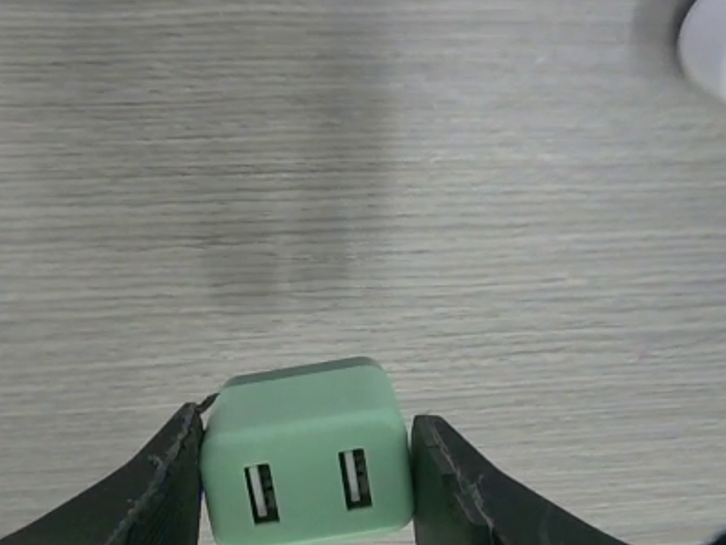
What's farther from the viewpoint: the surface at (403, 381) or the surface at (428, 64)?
the surface at (403, 381)
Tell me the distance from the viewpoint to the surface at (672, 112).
roughly 0.215 metres
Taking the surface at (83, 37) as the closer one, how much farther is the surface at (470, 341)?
roughly 0.049 metres
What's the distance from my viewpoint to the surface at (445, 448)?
roughly 0.116 metres
